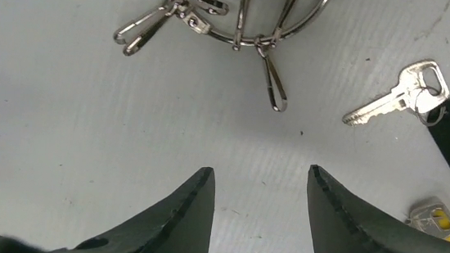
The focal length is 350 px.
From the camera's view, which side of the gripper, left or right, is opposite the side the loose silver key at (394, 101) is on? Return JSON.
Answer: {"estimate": "left"}
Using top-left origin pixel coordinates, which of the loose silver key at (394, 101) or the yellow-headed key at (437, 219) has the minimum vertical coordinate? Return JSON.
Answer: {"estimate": "the loose silver key"}
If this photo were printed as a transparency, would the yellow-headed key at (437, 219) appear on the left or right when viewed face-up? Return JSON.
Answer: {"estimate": "right"}
